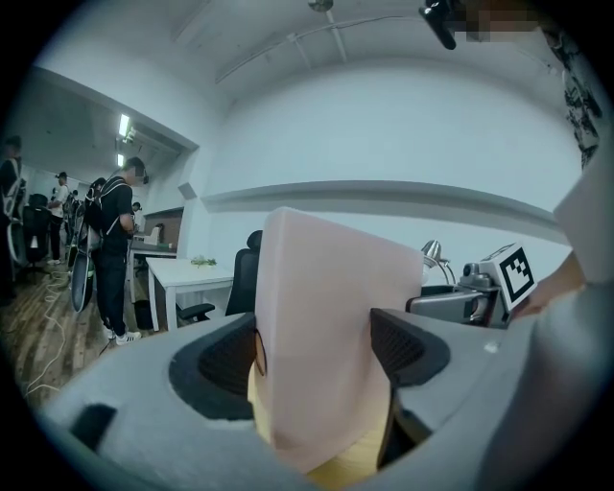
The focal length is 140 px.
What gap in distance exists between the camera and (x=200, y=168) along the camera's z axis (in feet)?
4.427

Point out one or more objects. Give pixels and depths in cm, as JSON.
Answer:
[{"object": "pink box", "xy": [326, 327], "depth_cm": 7.9}]

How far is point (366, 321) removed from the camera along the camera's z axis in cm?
9.4

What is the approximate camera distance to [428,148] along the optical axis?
2.049 ft

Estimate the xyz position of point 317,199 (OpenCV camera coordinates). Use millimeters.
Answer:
(43, -311, 1017)

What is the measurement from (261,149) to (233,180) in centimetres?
38.3

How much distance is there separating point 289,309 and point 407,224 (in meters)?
0.932

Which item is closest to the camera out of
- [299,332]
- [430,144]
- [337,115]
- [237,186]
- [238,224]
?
[299,332]

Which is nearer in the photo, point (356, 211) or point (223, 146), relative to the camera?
point (356, 211)

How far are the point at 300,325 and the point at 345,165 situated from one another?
3.026 feet

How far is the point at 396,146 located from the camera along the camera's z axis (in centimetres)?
70.0

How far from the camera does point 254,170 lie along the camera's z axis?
3.584ft

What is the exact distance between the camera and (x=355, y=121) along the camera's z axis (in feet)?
2.656

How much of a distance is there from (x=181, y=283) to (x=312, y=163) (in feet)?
3.646

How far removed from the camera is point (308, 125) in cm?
95.0

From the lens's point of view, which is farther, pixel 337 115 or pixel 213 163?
pixel 213 163

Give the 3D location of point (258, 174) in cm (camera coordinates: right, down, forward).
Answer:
(-42.2, -55.7, 106.7)

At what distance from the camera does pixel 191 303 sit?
1383 mm
